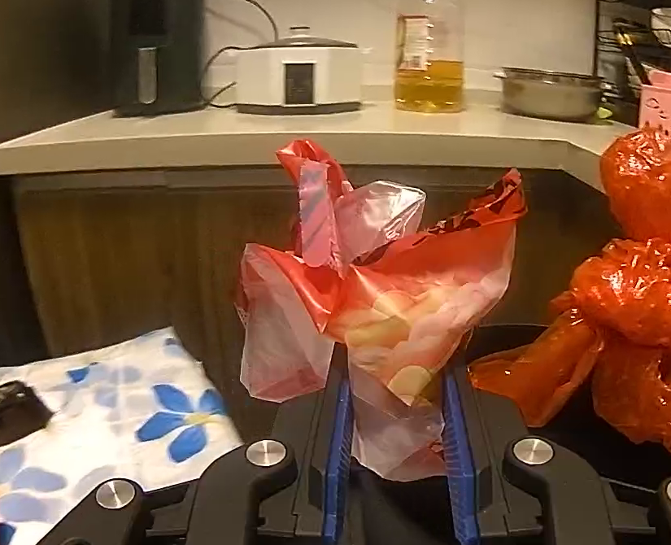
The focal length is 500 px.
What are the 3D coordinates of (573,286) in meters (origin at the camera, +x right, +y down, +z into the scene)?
(0.083, 0.006, 0.162)

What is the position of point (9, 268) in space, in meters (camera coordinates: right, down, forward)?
(-0.619, 0.005, 0.807)

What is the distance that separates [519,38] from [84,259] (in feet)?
3.824

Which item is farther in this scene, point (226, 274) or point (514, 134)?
point (226, 274)

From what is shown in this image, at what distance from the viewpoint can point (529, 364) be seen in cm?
16.6

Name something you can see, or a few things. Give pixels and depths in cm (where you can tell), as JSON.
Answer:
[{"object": "blue-flower cloth", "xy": [117, 396], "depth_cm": 42.0}, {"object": "crumpled red-and-clear snack bag", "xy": [394, 290]}]

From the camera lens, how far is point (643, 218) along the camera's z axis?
0.153 meters

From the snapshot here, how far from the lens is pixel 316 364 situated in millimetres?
131

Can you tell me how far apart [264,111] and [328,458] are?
967 mm

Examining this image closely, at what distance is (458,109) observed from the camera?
1045mm

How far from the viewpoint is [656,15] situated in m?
0.851

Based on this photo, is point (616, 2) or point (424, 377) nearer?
point (424, 377)

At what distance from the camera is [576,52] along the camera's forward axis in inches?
46.38

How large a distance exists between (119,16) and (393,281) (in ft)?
3.608

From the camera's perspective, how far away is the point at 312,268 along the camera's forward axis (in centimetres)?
13.3

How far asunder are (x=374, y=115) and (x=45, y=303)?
0.740 m

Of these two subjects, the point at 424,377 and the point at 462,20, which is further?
the point at 462,20

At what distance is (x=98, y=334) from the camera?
0.887 m
